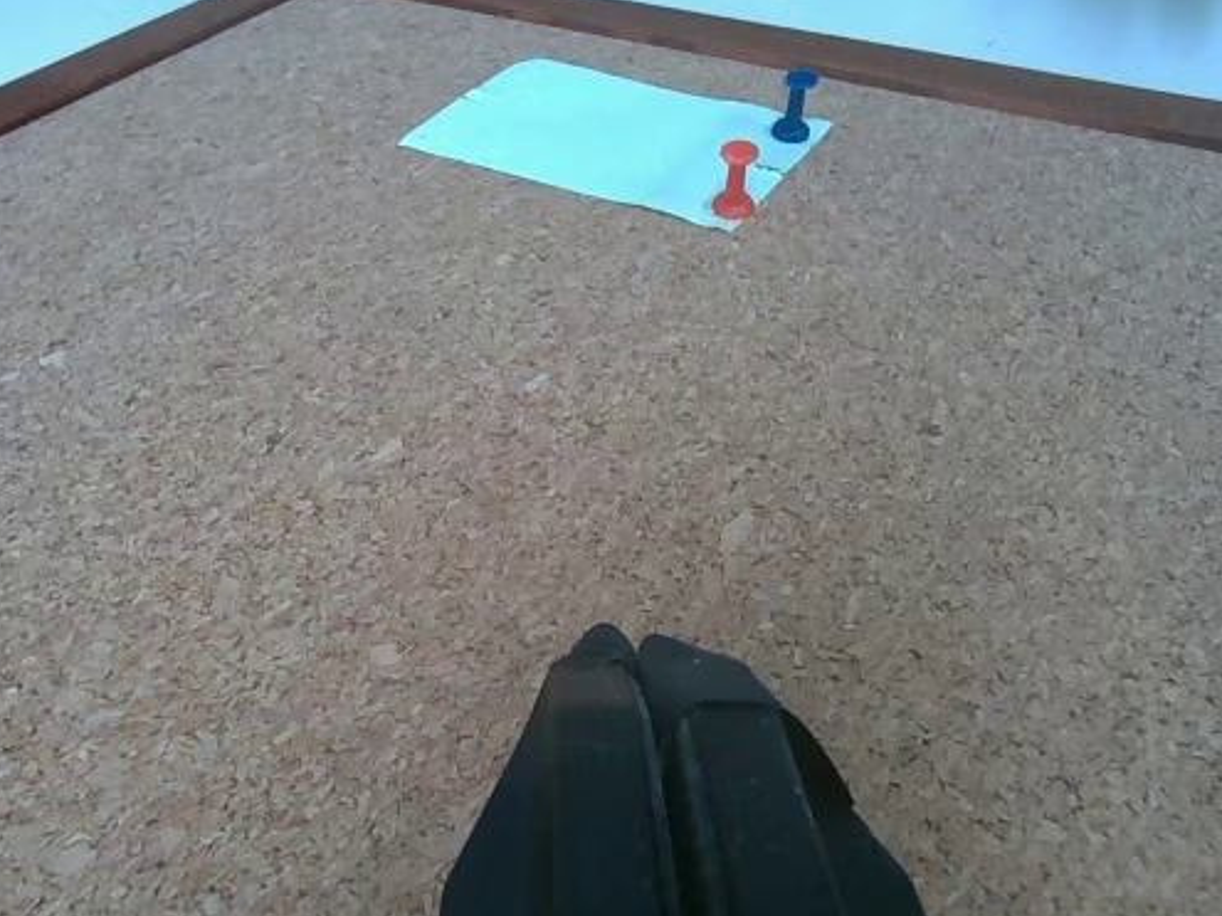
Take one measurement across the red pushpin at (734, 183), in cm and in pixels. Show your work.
Actual size ≈ 1.4 cm
Opposite edges: (732, 220), (738, 139)
Apparent size = √((738 - 732)² + (220 - 139)²) = 81 px
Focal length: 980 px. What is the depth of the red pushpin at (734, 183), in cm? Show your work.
Distance from the camera = focal length × actual size / apparent size = 980 × 1.4 / 81 = 16.9 cm
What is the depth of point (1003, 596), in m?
0.12
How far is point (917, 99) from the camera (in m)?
0.21
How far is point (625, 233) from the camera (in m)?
0.17
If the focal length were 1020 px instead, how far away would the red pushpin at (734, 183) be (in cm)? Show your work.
Distance from the camera = focal length × actual size / apparent size = 1020 × 1.4 / 81 = 17.6 cm
